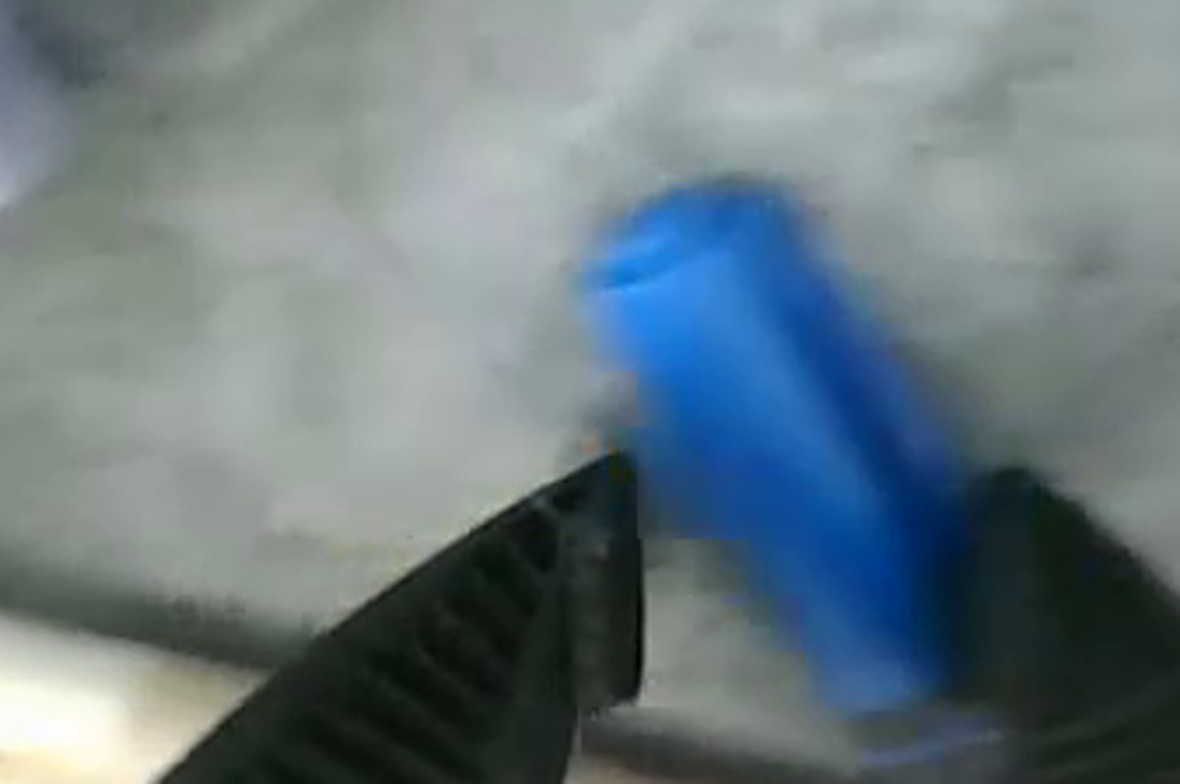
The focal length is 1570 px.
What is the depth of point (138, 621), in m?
0.121
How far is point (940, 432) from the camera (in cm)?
11.6
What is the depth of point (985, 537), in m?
0.114
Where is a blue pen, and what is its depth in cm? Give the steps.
Location: (772, 386)
Edges: (766, 588), (953, 452)
Apparent size = √((953 - 766)² + (588 - 452)²) = 231 px
Actual size ≈ 1.7 cm
Distance = focal length × actual size / apparent size = 1570 × 1.7 / 231 = 11.6 cm
